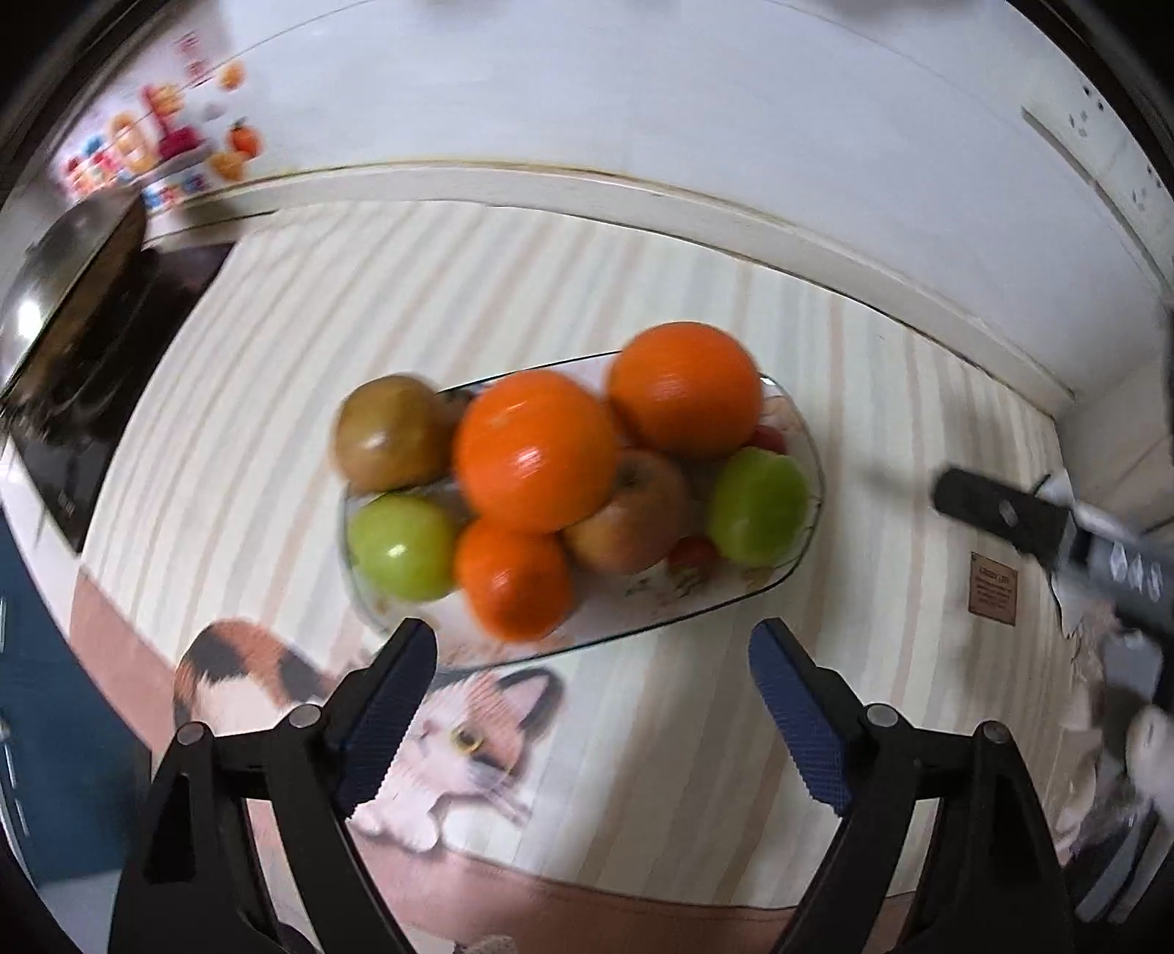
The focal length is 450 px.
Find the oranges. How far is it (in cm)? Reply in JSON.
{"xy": [536, 450], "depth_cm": 15.8}
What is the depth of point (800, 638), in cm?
23.8
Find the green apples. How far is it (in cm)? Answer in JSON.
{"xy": [402, 545], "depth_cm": 19.5}
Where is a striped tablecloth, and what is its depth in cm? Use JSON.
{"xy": [685, 746], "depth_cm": 21.7}
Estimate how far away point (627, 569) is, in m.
0.21
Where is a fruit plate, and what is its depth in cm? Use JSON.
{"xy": [734, 595], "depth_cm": 21.9}
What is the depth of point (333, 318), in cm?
30.5
